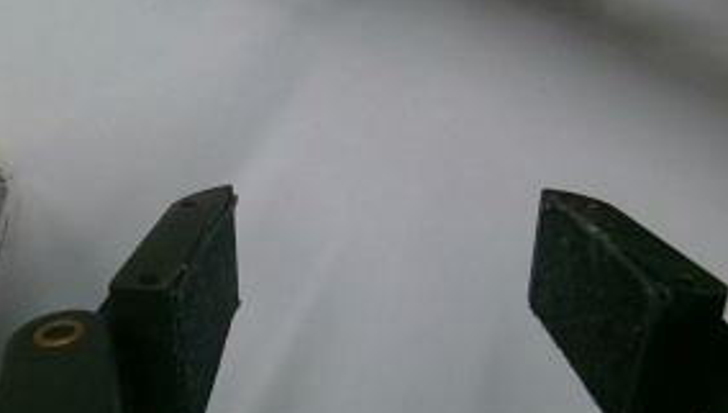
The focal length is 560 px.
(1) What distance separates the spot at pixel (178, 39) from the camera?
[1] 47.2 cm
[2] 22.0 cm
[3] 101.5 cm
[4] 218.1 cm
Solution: 2
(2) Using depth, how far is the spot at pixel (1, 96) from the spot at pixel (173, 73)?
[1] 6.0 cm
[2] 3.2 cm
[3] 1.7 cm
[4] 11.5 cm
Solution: 1
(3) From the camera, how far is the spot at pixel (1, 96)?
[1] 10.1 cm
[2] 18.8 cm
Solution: 2
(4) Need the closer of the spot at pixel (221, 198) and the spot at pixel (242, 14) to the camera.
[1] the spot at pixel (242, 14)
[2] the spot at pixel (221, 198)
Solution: 2
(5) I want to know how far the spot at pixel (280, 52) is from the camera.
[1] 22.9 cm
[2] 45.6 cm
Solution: 1
